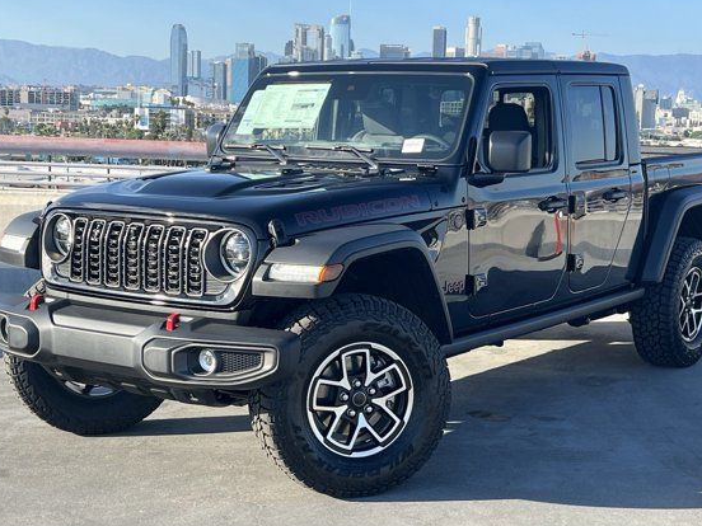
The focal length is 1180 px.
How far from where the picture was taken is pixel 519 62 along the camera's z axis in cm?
633

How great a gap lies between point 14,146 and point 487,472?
8.84m

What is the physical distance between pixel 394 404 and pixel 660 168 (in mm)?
3156

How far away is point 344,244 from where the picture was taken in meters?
4.81

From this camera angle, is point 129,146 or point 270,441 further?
point 129,146

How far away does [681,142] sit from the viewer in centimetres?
953

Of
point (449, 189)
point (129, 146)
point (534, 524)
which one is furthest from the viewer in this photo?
point (129, 146)

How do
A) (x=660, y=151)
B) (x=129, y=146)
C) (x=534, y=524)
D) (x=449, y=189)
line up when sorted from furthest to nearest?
(x=129, y=146)
(x=660, y=151)
(x=449, y=189)
(x=534, y=524)

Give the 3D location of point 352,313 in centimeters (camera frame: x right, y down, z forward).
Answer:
(1, 21, 489)

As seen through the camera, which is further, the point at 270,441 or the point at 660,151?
the point at 660,151

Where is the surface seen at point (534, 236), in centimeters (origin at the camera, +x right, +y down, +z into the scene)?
(97, -14, 619)

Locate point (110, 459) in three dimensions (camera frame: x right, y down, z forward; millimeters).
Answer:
(-1148, 936, 5614)

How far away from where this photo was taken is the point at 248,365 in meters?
4.62

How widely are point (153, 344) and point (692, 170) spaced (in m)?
4.50

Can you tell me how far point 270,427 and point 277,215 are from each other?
0.87m

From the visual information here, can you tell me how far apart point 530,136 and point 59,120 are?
50589mm

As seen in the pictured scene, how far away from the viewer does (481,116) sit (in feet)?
19.3

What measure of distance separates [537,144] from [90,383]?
273 centimetres

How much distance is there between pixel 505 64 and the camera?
622 centimetres

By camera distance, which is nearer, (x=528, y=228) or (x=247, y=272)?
(x=247, y=272)

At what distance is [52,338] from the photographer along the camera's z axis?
5012 millimetres

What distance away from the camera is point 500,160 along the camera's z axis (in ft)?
18.6

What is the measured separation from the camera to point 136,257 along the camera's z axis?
16.5ft
